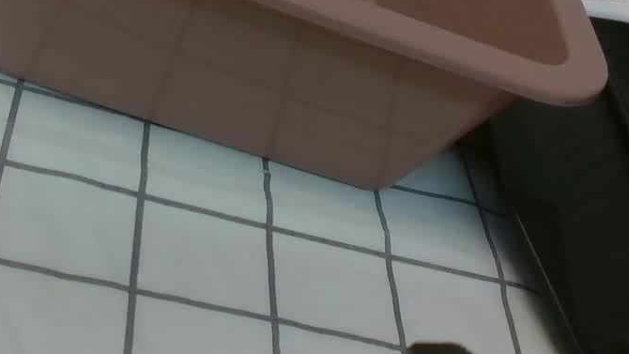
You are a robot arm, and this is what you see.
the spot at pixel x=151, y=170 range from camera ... 11.5in
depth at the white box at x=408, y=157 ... no white box visible
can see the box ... yes
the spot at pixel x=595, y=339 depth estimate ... 12.6in
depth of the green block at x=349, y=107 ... not in this picture
